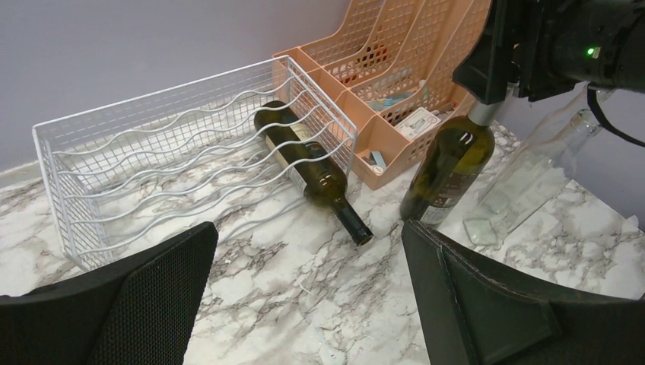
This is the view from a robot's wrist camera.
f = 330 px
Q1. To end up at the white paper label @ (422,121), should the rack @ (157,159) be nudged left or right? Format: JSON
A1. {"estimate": "right"}

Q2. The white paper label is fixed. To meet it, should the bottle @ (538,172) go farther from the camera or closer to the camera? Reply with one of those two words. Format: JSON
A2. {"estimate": "farther"}

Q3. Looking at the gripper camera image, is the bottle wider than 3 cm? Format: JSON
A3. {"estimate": true}

